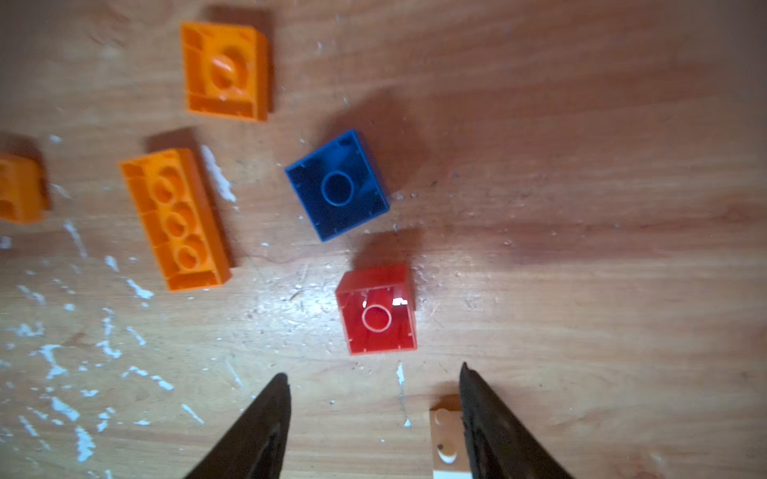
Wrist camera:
[request] find the forward offset of the red brick at (376,308) from the fingertips along the tool axis
Tell me briefly.
[reply] 36 mm forward.
[request] In the gripper's frame of reference, is the red brick at (376,308) up or down from the jaws' axis, and how much? Tell me briefly.
[reply] Around 2 mm up, I think.
